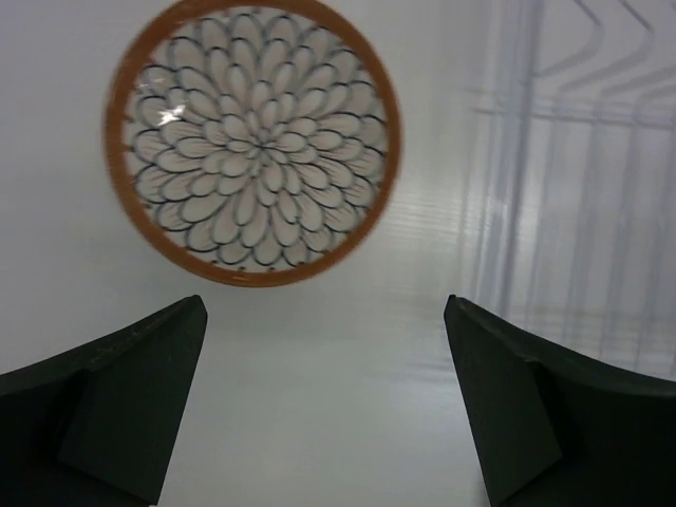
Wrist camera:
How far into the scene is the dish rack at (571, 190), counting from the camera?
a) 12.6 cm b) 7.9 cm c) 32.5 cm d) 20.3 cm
c)
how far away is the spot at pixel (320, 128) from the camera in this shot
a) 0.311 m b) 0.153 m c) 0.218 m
a)
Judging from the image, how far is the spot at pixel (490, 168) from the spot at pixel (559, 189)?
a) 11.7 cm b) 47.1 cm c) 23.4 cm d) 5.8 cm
d)
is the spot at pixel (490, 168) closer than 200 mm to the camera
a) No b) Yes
a)
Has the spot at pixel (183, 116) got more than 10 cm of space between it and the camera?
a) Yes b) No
a)
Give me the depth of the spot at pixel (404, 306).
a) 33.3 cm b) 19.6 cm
a)
